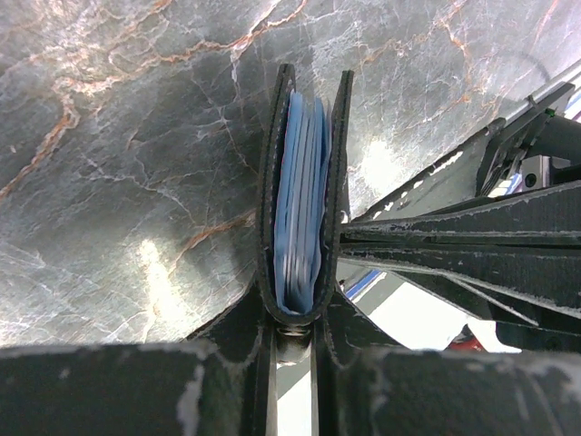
What's the range from the camera to the surface at [298, 262]? Roughly is fine.

4 in

Which one is more in the foreground, the surface at [532, 182] or the surface at [250, 153]?

The surface at [250, 153]

How far back from the lens is the surface at [179, 62]? Roughly is fine.

4 in

